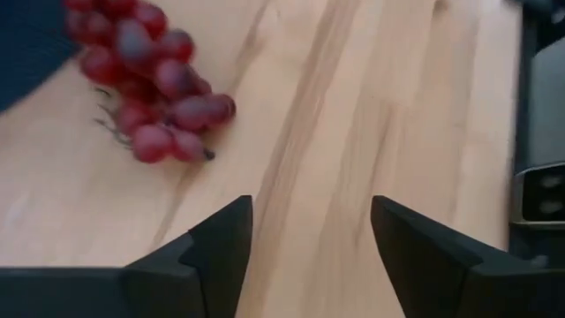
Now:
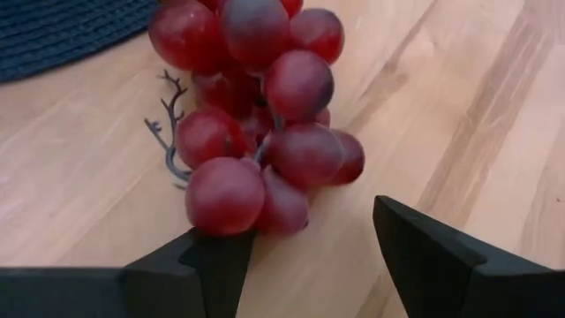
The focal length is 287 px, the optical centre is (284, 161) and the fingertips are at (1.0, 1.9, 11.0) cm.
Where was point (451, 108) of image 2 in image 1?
[296, 59]
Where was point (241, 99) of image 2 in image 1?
[147, 92]
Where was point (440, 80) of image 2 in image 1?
[285, 42]
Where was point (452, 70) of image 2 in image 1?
[293, 31]
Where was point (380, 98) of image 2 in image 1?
[247, 62]
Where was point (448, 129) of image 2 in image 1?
[295, 75]
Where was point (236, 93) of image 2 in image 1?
[143, 88]
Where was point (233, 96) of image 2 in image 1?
[142, 92]
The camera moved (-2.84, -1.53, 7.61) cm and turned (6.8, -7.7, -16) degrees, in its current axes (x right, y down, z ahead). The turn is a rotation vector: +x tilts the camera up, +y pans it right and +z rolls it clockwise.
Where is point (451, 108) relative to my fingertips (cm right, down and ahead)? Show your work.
In image 1: (296, 59)
Lens distortion: small
With the camera's turn undone = (296, 59) rotated by (-6.8, 7.7, 16) degrees = (356, 106)
Disparity in x = 356 - 451 = -95 px
Pixels from centre = 356 - 284 = 72 px
Depth = (focal length * move right - pixels from centre * move ahead) / disparity = (287 * (-2.84) - 72 * 7.61) / (-95) = (-815.08 - 547.92) / (-95) = -1363 / (-95) = 14.3 cm
Right of the camera = (x - centre x) * depth / focal length = (451 - 284) * 14.3 / 287 = 8.3 cm
Down from the camera = (y - centre y) * depth / focal length = (108 - 161) * 14.3 / 287 = -2.6 cm
From the fingertips = (right, down, depth) - fingertips = (8.3, -2.6, 14.3) - (1.0, 1.9, 11.0) = (7.3, -4.5, 3.3) cm
Between the fingers? no
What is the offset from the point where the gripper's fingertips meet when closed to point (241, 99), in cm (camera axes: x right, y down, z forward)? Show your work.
In image 1: (147, 92)
Lens distortion: small
With the camera's turn undone = (147, 92) rotated by (-6.8, 7.7, 16) degrees = (212, 102)
Disparity in x = 212 - 241 = -29 px
Pixels from centre = 212 - 284 = -72 px
Depth = (focal length * move right - pixels from centre * move ahead) / disparity = (287 * (-2.84) - (-72) * 7.61) / (-29) = (-815.08 - (-547.92)) / (-29) = -267.16 / (-29) = 9.2 cm
Right of the camera = (x - centre x) * depth / focal length = (241 - 284) * 9.2 / 287 = -1.4 cm
Down from the camera = (y - centre y) * depth / focal length = (99 - 161) * 9.2 / 287 = -2.0 cm
From the fingertips = (right, down, depth) - fingertips = (-1.4, -2.0, 9.2) - (1.0, 1.9, 11.0) = (-2.4, -3.9, -1.8) cm
Between the fingers? no
